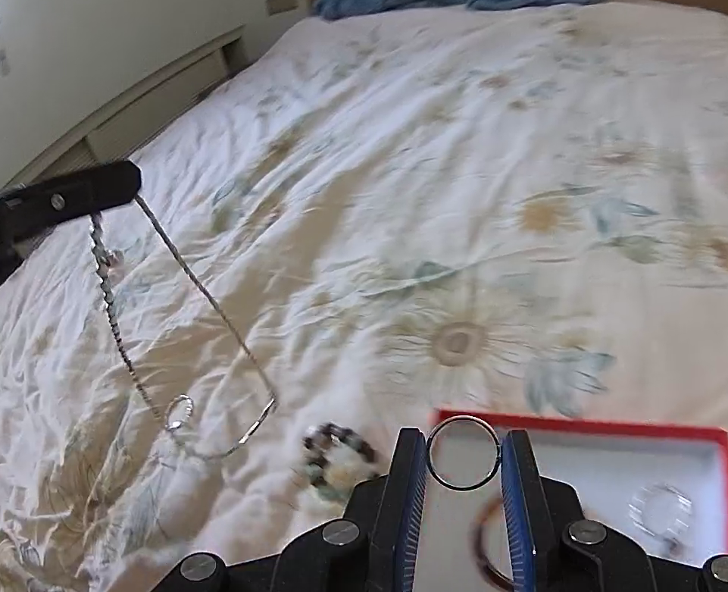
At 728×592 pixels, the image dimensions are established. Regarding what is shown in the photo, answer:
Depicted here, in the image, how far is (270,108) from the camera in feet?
3.290

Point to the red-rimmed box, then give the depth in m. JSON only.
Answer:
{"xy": [724, 436], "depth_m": 0.225}

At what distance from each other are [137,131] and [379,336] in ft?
5.652

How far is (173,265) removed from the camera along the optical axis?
59.6cm

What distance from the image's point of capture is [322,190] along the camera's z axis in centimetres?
59.1

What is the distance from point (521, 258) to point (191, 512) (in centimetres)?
38.5

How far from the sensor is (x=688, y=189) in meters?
0.460

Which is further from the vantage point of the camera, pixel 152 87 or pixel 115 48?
pixel 152 87

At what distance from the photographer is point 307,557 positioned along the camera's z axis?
72mm

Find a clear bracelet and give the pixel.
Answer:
[660, 508]

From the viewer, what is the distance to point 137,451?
0.408 metres

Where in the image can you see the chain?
(207, 292)

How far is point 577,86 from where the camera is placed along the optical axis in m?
0.745

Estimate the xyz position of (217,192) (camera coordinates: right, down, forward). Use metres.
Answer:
(-0.234, -0.160, 0.697)

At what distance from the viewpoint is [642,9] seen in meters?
0.926

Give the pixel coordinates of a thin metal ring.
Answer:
(463,424)

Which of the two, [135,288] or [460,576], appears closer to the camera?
[460,576]

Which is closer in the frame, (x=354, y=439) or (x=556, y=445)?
(x=556, y=445)

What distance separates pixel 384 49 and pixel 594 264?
0.988 meters

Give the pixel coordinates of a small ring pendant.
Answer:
(179,413)

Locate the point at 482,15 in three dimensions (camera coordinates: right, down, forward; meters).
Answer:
(0.286, -0.786, 1.104)

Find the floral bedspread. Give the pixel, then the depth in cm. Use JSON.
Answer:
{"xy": [527, 148], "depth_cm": 60.0}

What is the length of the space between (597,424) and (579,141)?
47.6cm
